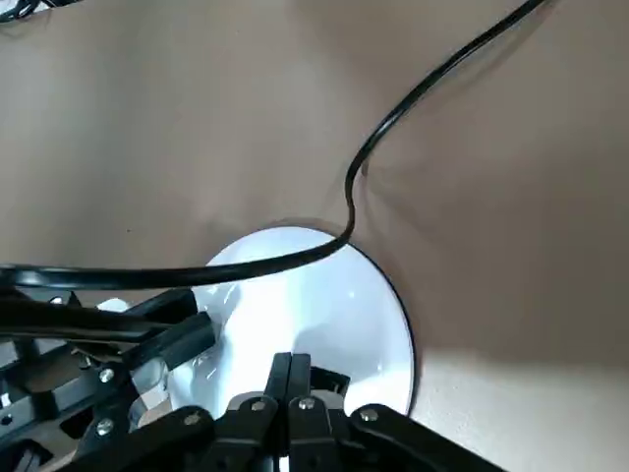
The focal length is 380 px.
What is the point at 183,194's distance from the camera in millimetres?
258

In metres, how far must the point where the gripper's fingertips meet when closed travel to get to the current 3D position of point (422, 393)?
0.062

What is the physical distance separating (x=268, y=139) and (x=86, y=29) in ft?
0.826

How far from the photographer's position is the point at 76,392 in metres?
0.147

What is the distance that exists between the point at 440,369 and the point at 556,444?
51mm

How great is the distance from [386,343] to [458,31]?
0.173 metres

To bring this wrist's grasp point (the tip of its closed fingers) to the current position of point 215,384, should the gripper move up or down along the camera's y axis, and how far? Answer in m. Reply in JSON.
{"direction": "down", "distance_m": 0.026}

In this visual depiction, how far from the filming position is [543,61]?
18.9 cm

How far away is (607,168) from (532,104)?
4.6cm

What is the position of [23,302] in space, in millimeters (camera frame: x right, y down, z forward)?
(-100, 22, 128)

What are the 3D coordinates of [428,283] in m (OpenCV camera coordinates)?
(0.055, 0.022, 0.185)

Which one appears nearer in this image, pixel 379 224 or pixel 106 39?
pixel 379 224

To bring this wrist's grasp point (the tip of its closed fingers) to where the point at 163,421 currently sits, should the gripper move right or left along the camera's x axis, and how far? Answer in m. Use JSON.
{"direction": "left", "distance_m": 0.033}

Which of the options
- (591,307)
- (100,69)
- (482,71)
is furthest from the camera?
(100,69)

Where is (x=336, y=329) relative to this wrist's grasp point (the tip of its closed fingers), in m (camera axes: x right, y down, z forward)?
(0.019, -0.009, 0.032)

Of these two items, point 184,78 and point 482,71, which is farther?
point 184,78

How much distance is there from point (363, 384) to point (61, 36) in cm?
42.1

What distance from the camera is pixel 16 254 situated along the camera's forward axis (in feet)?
1.027

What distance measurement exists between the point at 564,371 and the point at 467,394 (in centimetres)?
4.0

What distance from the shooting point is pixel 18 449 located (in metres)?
0.143

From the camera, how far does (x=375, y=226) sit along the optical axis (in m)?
0.201

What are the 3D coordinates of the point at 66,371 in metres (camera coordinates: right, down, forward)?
(-0.101, 0.054, 0.153)

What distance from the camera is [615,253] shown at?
0.159 m

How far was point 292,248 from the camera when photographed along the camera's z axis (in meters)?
0.206

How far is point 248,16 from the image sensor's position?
27.5 centimetres

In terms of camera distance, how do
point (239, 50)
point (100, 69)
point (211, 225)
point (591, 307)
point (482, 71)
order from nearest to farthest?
point (591, 307) < point (482, 71) < point (211, 225) < point (239, 50) < point (100, 69)

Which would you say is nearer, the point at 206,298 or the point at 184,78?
the point at 206,298
